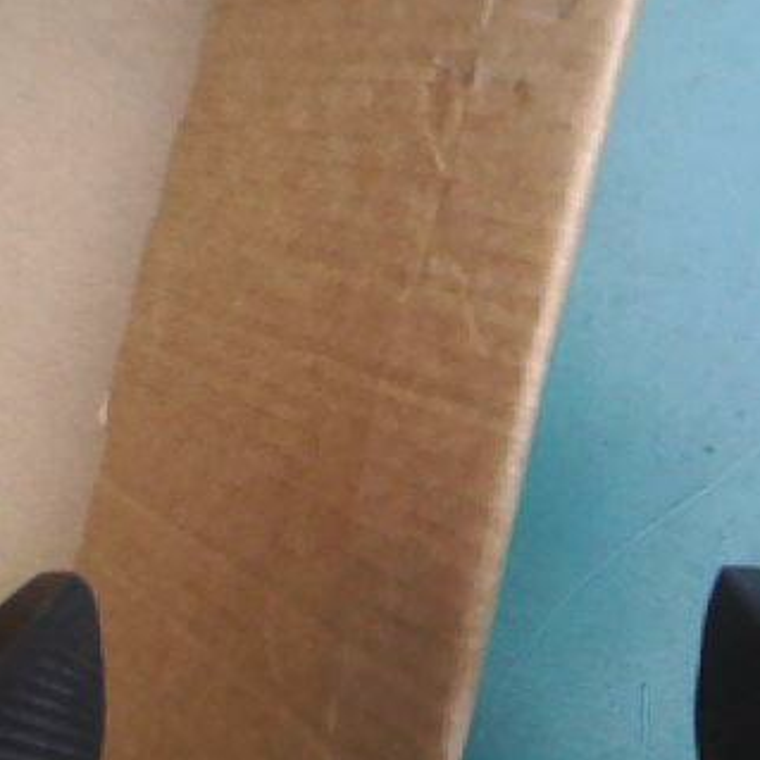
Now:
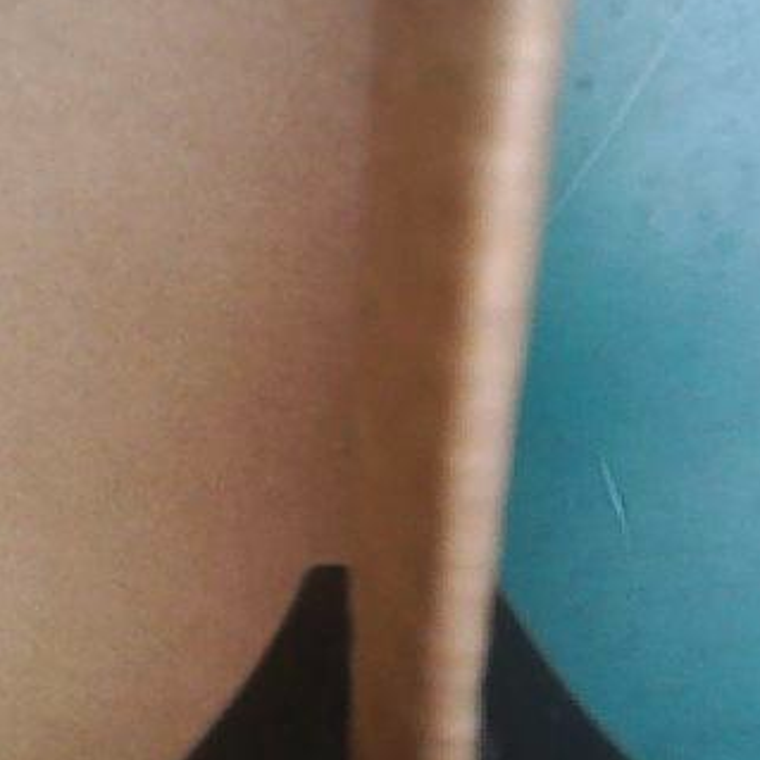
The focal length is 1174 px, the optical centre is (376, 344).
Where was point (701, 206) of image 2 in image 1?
[756, 546]
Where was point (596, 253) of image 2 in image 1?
[684, 552]
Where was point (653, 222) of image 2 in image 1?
[724, 546]
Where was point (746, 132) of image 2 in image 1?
out of view
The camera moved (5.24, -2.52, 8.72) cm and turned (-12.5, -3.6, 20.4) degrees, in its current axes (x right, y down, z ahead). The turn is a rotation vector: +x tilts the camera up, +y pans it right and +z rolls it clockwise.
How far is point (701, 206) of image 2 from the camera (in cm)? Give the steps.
Match in image 1: (756, 546)
Lens distortion: small
With the camera's turn undone = (756, 546) rotated by (12.5, 3.6, -20.4) degrees = (840, 134)
Shift in x = 840 - 701 = 139 px
Pixels from centre = 840 - 376 = 464 px
Depth = (focal length · move right - pixels from centre · move ahead) / shift = (1174 · 5.24 - 464 · 8.72) / 139 = (6151.76 - 4046.08) / 139 = 2105.68 / 139 = 15.1 cm
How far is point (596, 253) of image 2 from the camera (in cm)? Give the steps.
Match in image 1: (684, 552)
Lens distortion: small
With the camera's turn undone = (684, 552) rotated by (12.5, 3.6, -20.4) degrees = (770, 165)
Shift in x = 770 - 596 = 174 px
Pixels from centre = 770 - 376 = 394 px
Depth = (focal length · move right - pixels from centre · move ahead) / shift = (1174 · 5.24 - 394 · 8.72) / 174 = (6151.76 - 3435.68) / 174 = 2716.08 / 174 = 15.6 cm
